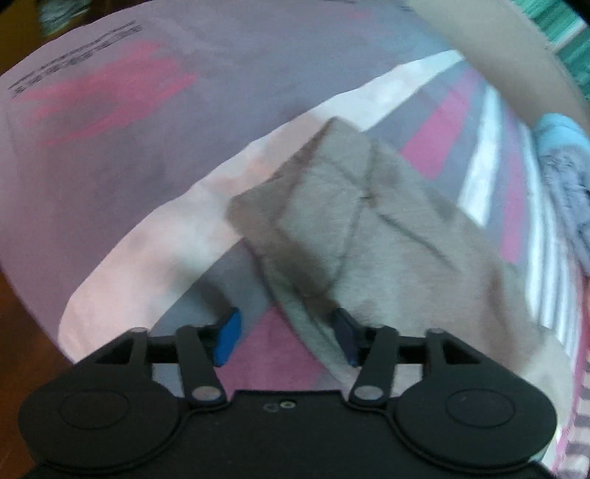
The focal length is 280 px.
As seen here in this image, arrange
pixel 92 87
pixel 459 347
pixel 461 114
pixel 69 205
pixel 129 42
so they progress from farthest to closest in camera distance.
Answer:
1. pixel 461 114
2. pixel 129 42
3. pixel 92 87
4. pixel 69 205
5. pixel 459 347

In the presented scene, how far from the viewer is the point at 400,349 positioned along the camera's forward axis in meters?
0.092

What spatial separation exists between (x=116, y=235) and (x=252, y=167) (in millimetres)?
121

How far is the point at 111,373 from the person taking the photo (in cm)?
6.1

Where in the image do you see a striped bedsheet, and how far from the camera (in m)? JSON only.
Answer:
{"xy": [439, 122], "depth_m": 0.380}

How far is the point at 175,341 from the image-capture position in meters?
0.091

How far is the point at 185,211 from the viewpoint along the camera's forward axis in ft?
0.620

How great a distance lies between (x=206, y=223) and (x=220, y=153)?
66mm

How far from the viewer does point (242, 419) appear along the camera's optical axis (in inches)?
2.10

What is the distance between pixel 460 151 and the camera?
0.372 metres

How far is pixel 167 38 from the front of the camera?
0.242 m

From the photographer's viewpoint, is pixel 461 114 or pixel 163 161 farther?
pixel 461 114

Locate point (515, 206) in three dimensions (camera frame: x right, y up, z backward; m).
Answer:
(0.463, 0.093, -0.407)

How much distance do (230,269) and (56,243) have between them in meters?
0.134

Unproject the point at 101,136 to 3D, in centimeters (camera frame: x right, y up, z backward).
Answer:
(-15.7, 10.0, -18.0)

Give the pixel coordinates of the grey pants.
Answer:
(369, 228)

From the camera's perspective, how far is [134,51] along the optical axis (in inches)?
8.61

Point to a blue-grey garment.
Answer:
(568, 184)

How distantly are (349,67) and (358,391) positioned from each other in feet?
1.395
